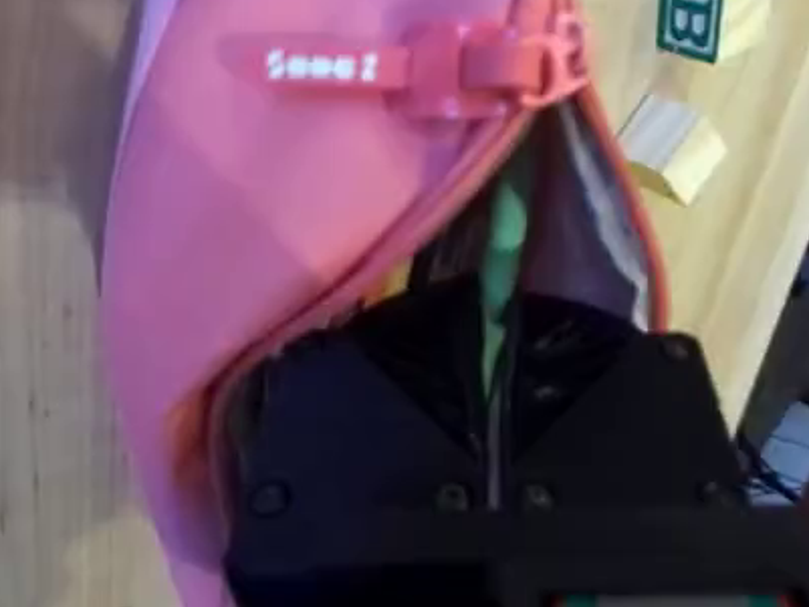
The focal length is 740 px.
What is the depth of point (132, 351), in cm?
17.0
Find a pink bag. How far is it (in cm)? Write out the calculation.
Location: (360, 47)
Opposite edges: (103, 274), (606, 127)
Span in pixels = sqrt((606 - 103)**2 + (274 - 127)**2) = 524 px
Physical span ~ 12.3 cm
Distance from the camera = focal length * physical span / span in pixels = 740 * 12.3 / 524 = 17.4 cm
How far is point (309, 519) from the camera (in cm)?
10.3
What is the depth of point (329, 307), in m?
0.160
